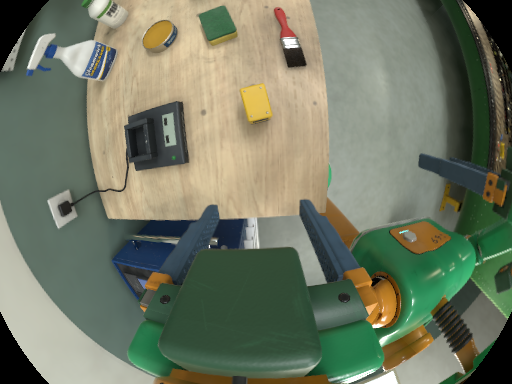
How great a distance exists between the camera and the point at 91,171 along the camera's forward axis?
368 mm

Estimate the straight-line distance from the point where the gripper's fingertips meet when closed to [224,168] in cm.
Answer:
22.6

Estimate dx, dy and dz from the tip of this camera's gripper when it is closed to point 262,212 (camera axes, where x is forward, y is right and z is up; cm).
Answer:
(23.6, 1.3, -3.1)

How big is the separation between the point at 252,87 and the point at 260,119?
0.056m

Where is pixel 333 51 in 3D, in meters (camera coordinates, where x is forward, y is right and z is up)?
(0.926, 0.615, 1.116)

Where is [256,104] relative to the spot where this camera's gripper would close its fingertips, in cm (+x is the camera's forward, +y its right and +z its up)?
(7.9, -0.2, 15.7)

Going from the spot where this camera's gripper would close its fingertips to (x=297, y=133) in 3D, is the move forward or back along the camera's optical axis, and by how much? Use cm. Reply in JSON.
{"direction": "forward", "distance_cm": 17.2}

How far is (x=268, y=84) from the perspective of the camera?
306mm

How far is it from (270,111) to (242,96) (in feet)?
0.169

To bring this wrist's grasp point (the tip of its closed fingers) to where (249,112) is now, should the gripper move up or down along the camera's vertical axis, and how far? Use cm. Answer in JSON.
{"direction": "up", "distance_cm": 14.4}

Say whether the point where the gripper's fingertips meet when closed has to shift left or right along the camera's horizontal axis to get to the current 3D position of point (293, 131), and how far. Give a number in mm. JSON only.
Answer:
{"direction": "right", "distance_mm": 77}

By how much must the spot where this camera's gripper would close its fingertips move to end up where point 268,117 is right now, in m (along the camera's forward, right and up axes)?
(0.089, 0.017, 0.138)

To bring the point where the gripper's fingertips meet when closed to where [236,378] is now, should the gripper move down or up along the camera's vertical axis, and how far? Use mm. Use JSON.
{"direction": "down", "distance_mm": 20}

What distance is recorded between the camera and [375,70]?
940 mm

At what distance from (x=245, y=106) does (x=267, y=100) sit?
3.6 cm

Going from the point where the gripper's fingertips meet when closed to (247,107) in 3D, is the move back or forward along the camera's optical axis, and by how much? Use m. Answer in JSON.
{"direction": "forward", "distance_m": 0.081}

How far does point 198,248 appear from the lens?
10.9cm

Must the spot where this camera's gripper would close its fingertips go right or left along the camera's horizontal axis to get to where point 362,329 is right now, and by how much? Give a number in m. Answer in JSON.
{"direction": "right", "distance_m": 0.030}

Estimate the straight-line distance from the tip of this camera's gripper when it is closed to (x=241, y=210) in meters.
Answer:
0.240

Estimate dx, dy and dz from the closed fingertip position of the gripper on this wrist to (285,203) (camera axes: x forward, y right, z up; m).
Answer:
(0.227, 0.067, -0.009)
